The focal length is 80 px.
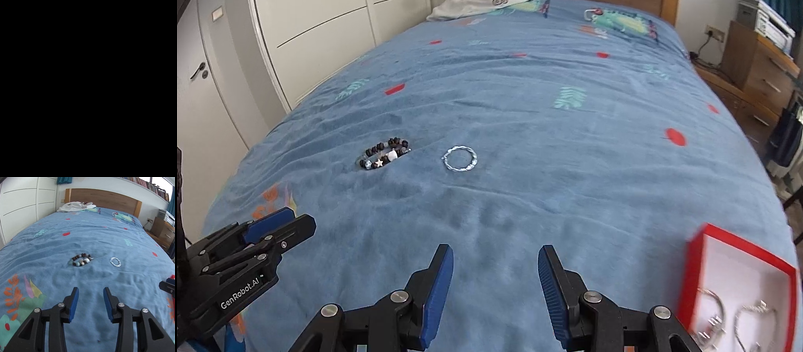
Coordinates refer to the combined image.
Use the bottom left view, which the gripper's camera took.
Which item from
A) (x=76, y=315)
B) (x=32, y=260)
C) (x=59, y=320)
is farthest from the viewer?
(x=32, y=260)

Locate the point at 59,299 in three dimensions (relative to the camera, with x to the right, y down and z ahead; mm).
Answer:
(-66, 81, 172)

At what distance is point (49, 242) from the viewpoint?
0.321 meters

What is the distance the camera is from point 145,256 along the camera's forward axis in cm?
34.3

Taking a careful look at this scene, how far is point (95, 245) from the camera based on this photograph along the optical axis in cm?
34.0

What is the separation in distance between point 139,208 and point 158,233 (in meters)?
0.636

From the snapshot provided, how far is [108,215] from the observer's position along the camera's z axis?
1.029 metres

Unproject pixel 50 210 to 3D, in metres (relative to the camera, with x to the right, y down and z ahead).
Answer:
(-0.793, -1.143, 1.337)

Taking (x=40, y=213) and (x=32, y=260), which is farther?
(x=40, y=213)

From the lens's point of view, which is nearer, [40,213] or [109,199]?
[40,213]

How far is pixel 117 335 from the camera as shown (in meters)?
0.118

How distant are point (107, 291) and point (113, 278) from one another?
135mm

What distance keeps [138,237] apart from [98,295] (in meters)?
0.635

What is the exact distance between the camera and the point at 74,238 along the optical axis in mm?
364

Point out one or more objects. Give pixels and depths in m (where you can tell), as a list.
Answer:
- silver ring bracelet (115, 261)
- beaded bracelet (82, 260)
- blue bedspread (92, 237): 0.392 m

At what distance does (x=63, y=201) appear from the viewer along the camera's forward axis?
136.6cm

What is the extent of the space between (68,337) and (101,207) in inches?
59.59

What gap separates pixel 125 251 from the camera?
340 millimetres
